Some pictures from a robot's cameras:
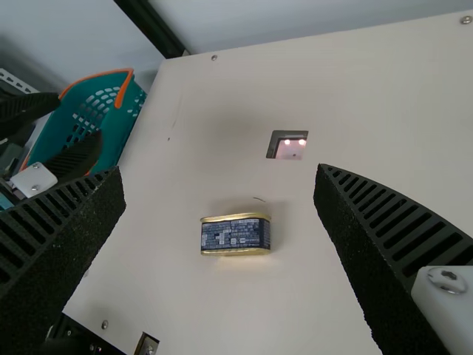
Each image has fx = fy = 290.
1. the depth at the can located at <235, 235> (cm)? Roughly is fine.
39 cm
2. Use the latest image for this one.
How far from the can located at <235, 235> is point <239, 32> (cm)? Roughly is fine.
47 cm
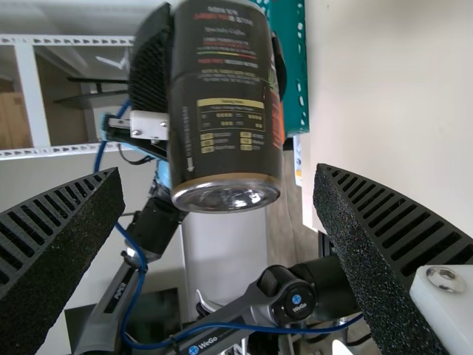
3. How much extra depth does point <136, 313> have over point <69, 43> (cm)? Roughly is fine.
145 cm
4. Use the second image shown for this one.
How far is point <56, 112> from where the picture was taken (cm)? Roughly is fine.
113 cm
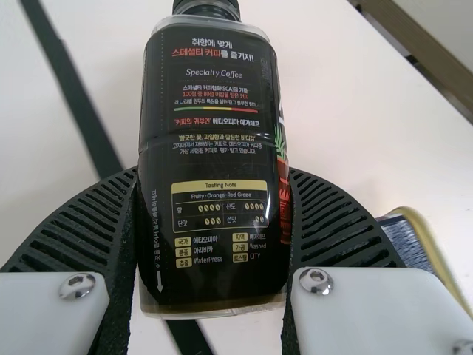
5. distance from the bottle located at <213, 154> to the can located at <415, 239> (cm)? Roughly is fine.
13 cm
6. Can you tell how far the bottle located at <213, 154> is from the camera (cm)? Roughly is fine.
9 cm
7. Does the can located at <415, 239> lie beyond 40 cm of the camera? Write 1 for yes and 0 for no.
0
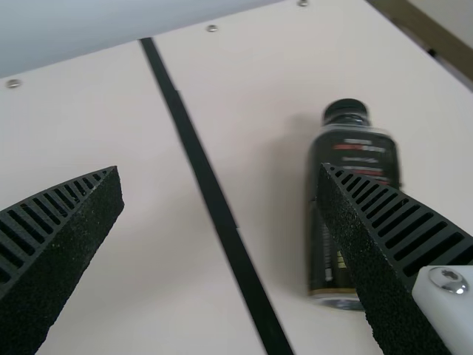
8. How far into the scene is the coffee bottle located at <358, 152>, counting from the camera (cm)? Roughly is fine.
22 cm
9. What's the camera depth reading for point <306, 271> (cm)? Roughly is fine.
24 cm
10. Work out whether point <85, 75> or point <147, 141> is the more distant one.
point <85, 75>
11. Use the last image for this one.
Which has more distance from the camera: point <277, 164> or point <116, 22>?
point <116, 22>
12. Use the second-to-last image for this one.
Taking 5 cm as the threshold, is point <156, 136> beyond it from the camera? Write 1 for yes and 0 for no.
1
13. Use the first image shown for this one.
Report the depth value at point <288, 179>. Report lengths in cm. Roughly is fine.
44 cm
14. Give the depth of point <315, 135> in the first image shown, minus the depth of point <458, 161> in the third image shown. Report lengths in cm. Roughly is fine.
18 cm
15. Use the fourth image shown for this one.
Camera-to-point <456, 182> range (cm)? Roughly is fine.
28 cm
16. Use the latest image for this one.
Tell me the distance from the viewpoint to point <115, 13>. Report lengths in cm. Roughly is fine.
39 cm
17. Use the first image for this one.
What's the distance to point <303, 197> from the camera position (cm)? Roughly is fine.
42 cm
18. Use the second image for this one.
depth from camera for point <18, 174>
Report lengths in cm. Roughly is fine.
220 cm
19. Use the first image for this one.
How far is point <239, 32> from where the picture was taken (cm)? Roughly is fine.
64 cm
